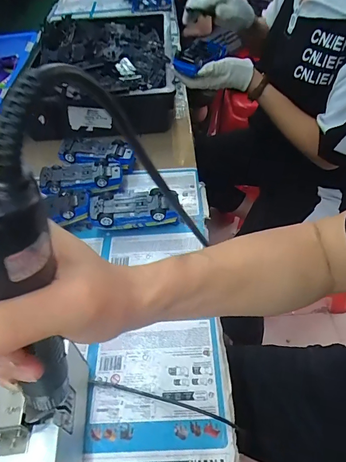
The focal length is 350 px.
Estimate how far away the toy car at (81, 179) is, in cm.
57.5
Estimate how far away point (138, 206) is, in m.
0.49
